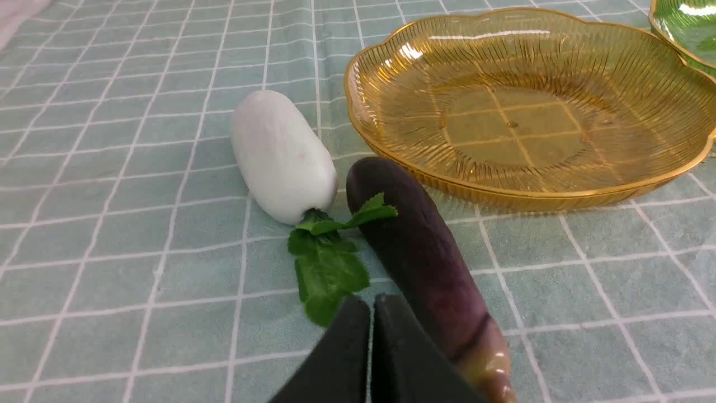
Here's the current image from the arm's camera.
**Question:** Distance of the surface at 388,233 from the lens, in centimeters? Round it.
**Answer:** 26 centimeters

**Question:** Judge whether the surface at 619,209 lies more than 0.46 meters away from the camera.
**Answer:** no

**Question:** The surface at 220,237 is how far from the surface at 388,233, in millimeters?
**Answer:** 112 millimeters

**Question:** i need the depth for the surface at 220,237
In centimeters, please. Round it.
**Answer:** 31 centimeters

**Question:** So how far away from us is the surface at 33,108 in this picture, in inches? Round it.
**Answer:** 17 inches

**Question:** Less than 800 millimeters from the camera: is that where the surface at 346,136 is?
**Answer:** yes

